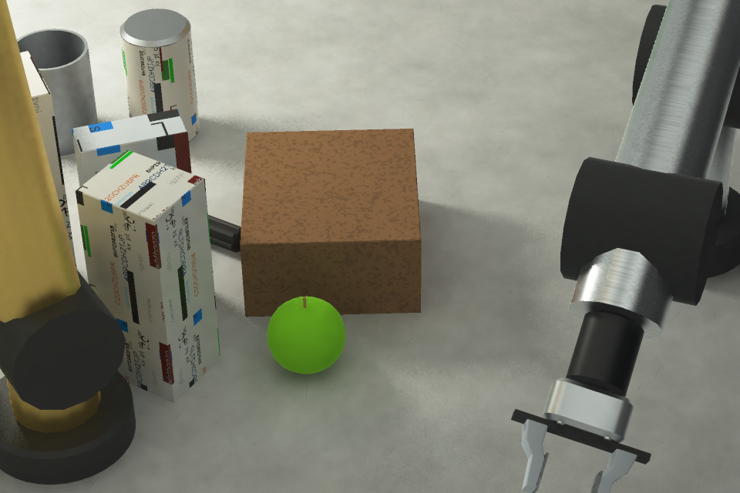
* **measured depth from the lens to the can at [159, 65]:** 1.7 meters
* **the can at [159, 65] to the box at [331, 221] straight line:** 0.3 meters
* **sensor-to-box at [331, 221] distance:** 1.5 meters
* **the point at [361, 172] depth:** 1.6 meters
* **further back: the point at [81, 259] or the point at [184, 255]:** The point at [81, 259]
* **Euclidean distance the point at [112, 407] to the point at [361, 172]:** 0.3 meters
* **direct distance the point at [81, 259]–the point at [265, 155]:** 0.2 meters
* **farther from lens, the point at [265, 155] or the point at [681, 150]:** The point at [265, 155]
